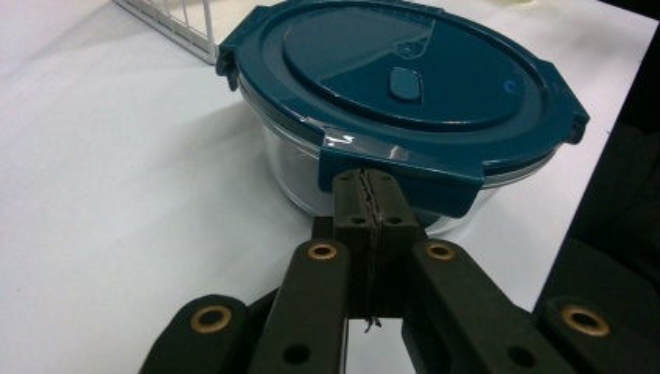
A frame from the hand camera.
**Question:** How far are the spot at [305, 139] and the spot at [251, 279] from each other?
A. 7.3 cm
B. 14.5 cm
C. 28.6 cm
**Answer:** A.

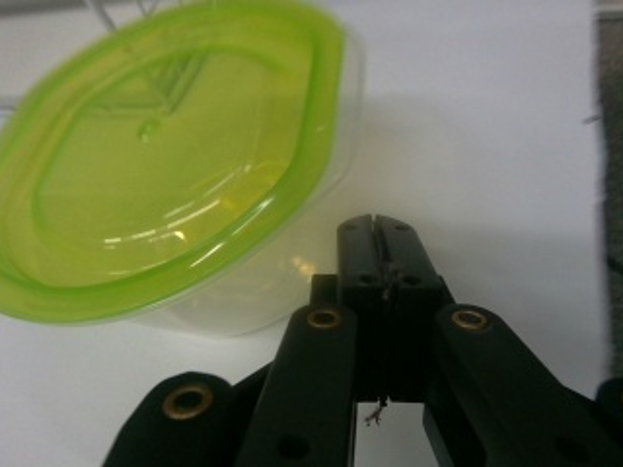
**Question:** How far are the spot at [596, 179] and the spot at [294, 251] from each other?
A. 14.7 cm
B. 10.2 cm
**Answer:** B.

